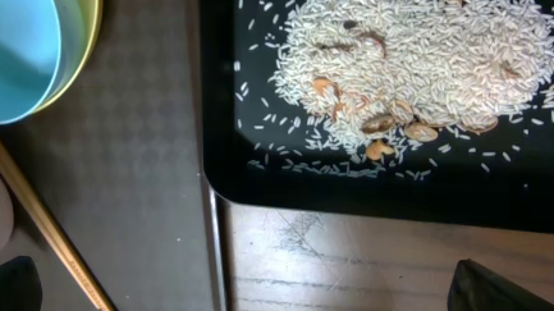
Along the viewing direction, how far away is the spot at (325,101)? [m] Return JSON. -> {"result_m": 0.262}
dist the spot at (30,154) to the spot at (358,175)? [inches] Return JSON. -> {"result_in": 9.9}
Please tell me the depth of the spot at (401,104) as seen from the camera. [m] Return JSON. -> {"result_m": 0.259}
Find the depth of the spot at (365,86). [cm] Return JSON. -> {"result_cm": 25.5}
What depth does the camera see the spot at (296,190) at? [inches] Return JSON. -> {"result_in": 10.7}
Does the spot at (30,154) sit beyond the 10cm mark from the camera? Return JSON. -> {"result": true}
